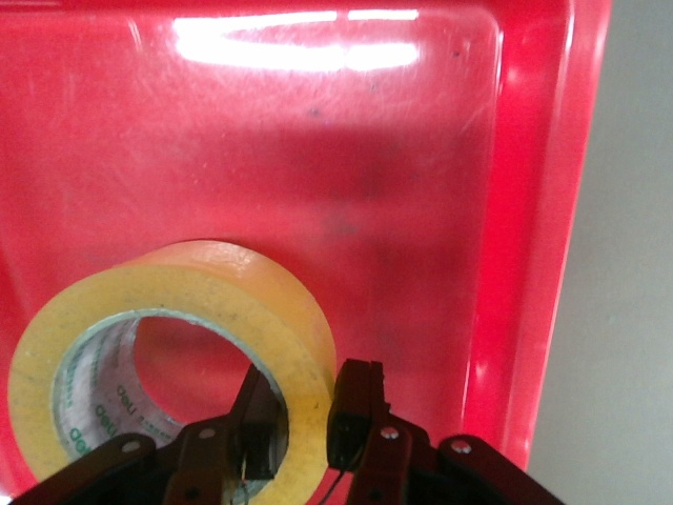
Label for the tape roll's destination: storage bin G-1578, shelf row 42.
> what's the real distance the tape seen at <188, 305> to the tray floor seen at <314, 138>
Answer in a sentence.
The tape seen at <188, 305> and the tray floor seen at <314, 138> sit about 8.5 cm from each other.
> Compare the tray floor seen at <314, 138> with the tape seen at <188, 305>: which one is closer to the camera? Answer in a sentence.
Of the tray floor seen at <314, 138> and the tape seen at <188, 305>, nearest the camera position is the tape.
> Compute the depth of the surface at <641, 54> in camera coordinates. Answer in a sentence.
The distance between the lens and the surface at <641, 54> is 15.9 cm.
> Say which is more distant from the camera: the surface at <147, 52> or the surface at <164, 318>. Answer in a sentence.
Of the surface at <147, 52> and the surface at <164, 318>, the one with the larger depth is the surface at <164, 318>.
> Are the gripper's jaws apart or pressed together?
The gripper's jaws are apart, with one on each side of the roll's wall.
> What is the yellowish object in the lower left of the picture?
A roll of tape
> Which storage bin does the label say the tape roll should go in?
The tape roll should go in storage bin G-1578.
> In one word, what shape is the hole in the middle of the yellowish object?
Round
